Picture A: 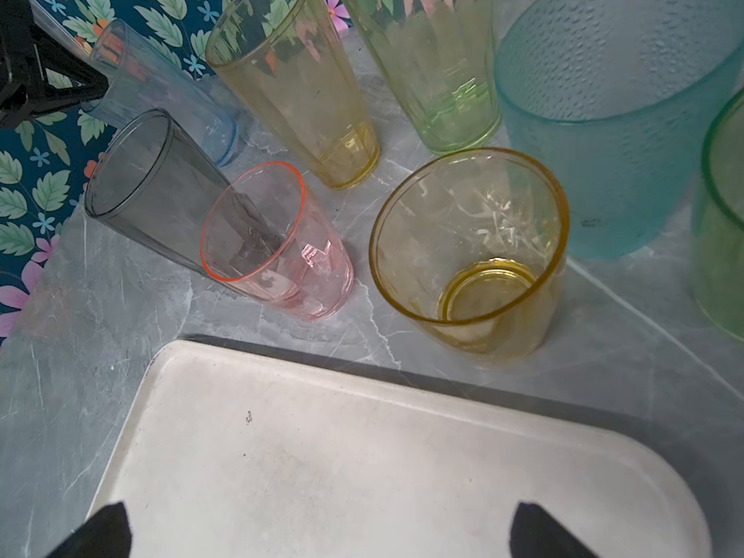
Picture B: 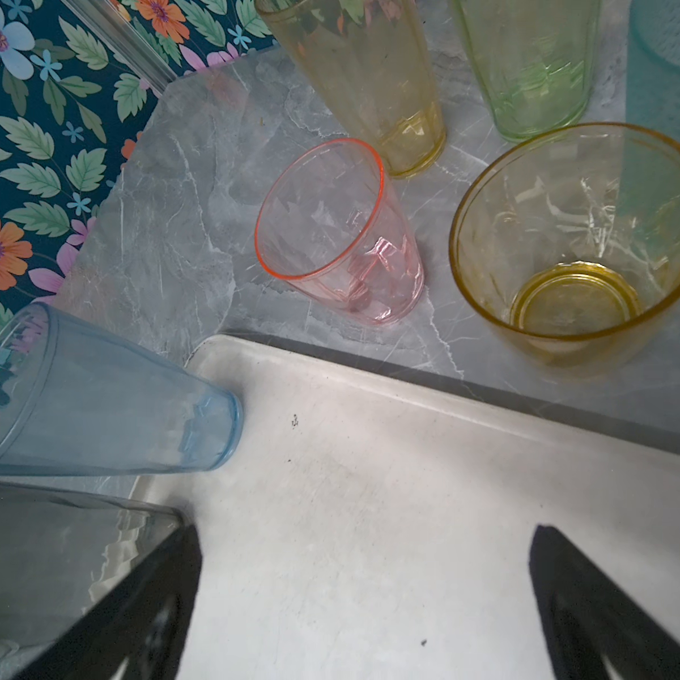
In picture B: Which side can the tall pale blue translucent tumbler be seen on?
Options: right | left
left
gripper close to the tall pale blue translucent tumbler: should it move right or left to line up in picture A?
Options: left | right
right
